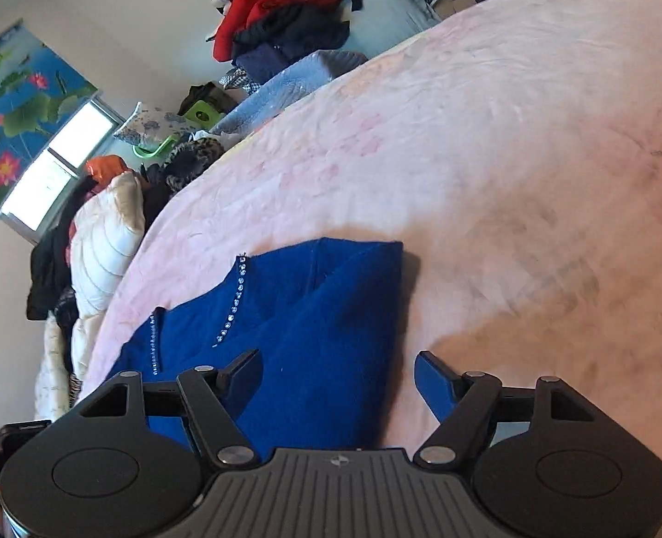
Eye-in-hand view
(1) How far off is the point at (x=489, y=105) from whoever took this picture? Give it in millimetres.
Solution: 208 millimetres
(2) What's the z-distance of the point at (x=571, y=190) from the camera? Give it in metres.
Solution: 0.138 metres
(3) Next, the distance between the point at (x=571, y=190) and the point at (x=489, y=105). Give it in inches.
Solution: 4.2 inches
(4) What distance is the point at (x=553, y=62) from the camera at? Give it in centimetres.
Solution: 18.3 centimetres
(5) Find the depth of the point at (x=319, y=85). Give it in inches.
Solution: 25.1 inches
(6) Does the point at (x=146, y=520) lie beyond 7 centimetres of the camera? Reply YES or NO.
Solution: NO
